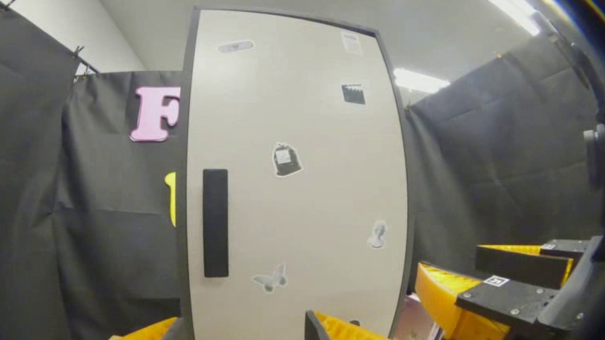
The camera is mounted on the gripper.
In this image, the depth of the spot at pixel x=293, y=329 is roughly 348 mm.
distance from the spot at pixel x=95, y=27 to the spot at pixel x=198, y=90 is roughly 2443 mm
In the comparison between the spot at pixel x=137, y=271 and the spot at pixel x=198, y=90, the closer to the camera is the spot at pixel x=198, y=90.
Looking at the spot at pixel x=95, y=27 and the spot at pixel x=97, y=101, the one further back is the spot at pixel x=95, y=27.
